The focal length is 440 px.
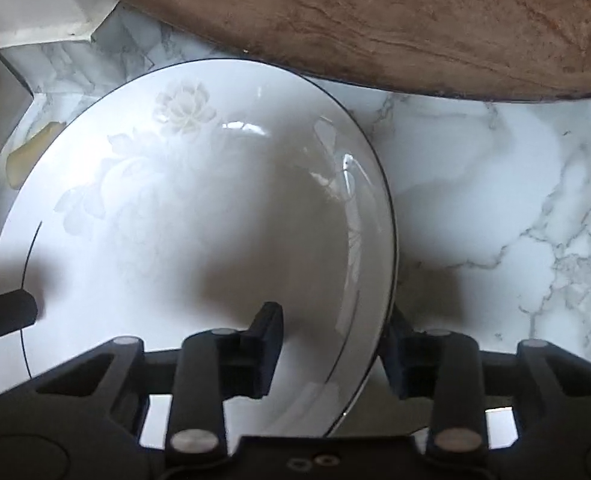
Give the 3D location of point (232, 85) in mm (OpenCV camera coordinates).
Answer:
(-28, -66, 187)

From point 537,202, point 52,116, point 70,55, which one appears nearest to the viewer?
point 537,202

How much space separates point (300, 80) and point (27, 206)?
0.497ft

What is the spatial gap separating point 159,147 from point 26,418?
0.162m

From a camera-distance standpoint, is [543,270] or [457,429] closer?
[457,429]

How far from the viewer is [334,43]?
0.190 meters

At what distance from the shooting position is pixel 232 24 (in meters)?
0.192

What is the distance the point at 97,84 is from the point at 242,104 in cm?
15.1

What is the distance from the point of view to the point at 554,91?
170 millimetres

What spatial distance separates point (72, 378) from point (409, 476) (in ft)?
0.202

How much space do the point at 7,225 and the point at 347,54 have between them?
190mm

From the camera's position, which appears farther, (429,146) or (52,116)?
(52,116)

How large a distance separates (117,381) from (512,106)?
0.201 m

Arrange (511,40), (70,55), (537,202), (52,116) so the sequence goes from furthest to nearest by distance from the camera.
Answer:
(52,116) → (70,55) → (537,202) → (511,40)

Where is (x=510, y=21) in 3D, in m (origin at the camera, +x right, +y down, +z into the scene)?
(0.081, -0.083, 0.143)

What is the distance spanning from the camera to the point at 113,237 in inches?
7.87

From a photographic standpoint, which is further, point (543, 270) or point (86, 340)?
point (86, 340)

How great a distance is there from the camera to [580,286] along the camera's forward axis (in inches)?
6.10

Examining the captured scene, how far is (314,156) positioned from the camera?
0.167 metres

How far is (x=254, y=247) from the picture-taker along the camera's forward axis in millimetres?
176

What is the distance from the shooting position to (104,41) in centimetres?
23.3

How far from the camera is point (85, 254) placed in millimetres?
200

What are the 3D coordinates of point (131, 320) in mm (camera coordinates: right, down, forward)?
(-70, 35, 183)
